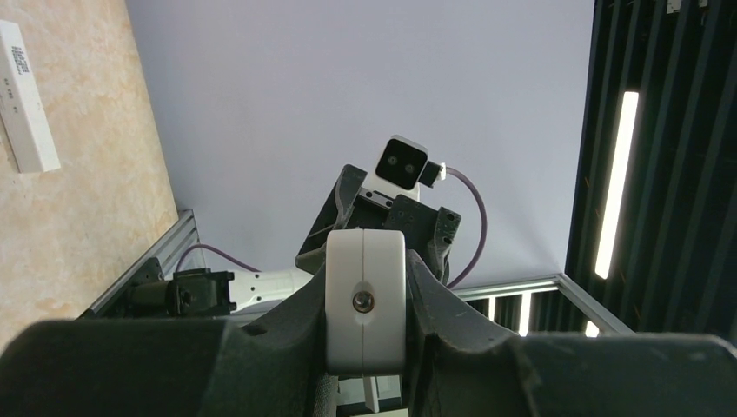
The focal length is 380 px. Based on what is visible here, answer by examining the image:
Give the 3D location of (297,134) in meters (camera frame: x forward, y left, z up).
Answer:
(0.827, 0.169, 0.164)

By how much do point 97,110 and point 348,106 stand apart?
45.2 cm

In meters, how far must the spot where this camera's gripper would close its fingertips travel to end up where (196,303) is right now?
0.492

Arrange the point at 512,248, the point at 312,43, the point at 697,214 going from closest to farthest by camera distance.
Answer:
the point at 312,43 → the point at 512,248 → the point at 697,214

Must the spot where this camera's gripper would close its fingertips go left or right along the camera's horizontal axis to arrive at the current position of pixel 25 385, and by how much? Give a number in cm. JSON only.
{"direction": "left", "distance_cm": 2.8}

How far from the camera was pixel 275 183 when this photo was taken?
0.857 m

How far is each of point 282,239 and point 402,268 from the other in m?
0.842

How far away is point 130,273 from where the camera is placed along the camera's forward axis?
58.4cm

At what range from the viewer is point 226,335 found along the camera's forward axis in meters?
0.034

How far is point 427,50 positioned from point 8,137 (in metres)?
0.694

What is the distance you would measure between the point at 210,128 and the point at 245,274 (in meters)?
0.374

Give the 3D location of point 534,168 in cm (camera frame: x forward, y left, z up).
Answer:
(91.5, -39.0, 9.9)

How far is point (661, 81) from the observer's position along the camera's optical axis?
80.89 inches

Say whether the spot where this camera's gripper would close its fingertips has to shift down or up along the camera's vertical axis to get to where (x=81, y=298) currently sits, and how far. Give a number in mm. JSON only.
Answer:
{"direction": "down", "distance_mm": 96}

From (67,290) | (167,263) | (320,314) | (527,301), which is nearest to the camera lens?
(320,314)

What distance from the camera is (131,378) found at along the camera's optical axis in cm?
3.0

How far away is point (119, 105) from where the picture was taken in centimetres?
60.6

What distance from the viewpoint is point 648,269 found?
2206mm

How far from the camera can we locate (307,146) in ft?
2.749

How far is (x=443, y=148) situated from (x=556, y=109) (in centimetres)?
28.1

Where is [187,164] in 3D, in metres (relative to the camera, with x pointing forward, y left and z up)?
(0.820, 0.411, 0.096)

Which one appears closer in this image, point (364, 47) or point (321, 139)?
point (364, 47)

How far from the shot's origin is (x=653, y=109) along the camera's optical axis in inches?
82.12

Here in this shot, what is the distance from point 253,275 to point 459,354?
22.91 inches

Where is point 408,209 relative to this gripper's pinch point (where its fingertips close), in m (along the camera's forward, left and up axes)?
(0.189, -0.030, 0.018)

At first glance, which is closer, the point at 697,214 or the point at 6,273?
the point at 6,273

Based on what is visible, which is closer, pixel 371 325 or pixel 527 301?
pixel 371 325
